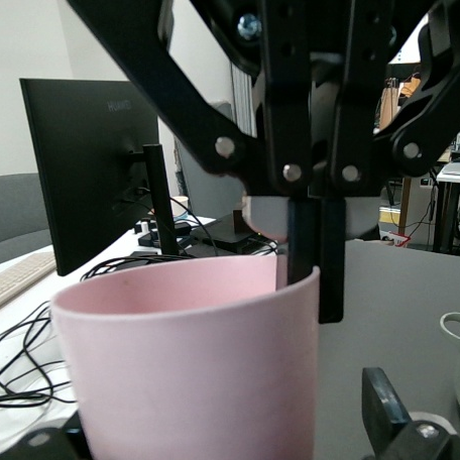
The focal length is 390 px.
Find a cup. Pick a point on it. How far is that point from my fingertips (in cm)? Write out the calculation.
Where the fingertips would meet: at (250, 394), depth ≈ 16.4 cm
Cup: at (192, 355), depth ≈ 8.5 cm
Ahead = object depth - fingertip depth = 8.5 - 16.4 = -7.9 cm
Right of the fingertips ≈ -0.8 cm
Down from the fingertips ≈ -3.8 cm
Distance = sqrt(ahead^2 + right^2 + down^2) = sqrt((-7.9)^2 + (-0.8)^2 + (-3.8)^2) = 8.8 cm
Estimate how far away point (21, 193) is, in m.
1.658
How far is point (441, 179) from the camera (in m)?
1.977
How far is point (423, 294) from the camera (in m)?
0.864
